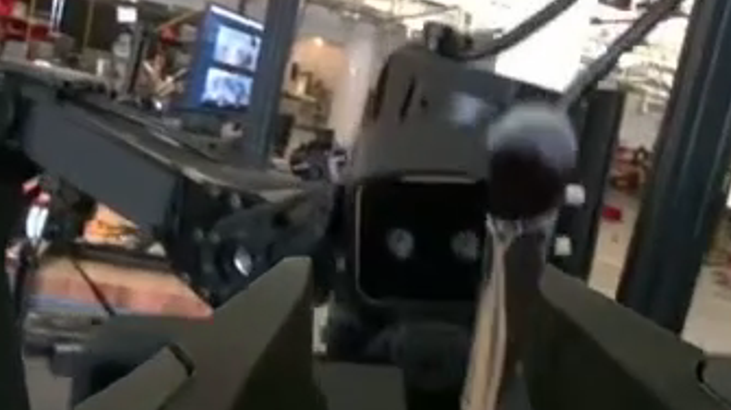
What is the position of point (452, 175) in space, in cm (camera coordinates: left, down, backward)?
(-2.3, -0.8, -19.1)

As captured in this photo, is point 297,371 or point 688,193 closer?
point 297,371

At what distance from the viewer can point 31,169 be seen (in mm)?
426

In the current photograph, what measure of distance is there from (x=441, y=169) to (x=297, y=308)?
110mm

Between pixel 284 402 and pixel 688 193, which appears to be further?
pixel 688 193

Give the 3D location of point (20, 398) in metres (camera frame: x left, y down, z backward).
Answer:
(0.210, 0.118, -0.430)

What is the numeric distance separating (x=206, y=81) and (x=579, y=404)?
2.669m

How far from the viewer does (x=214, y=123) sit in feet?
8.782

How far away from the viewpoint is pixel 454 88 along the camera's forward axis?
246mm

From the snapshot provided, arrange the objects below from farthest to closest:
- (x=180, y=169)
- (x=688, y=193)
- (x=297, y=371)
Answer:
1. (x=688, y=193)
2. (x=180, y=169)
3. (x=297, y=371)

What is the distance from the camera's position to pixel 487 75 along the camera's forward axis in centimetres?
24.7

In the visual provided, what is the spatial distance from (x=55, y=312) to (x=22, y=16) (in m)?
4.091

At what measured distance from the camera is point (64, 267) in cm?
137.2

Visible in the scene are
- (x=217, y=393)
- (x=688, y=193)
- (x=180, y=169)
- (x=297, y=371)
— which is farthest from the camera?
(x=688, y=193)

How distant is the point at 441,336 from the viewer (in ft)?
0.642

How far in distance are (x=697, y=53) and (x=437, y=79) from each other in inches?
9.14

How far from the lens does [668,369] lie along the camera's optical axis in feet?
0.234

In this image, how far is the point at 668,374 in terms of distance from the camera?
0.231 feet

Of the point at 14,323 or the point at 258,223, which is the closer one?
the point at 258,223

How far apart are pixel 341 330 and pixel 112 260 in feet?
4.502

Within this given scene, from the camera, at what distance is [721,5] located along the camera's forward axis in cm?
40.2

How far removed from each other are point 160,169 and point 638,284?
29.1 cm

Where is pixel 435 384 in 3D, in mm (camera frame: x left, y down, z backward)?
(-19, 48, -191)
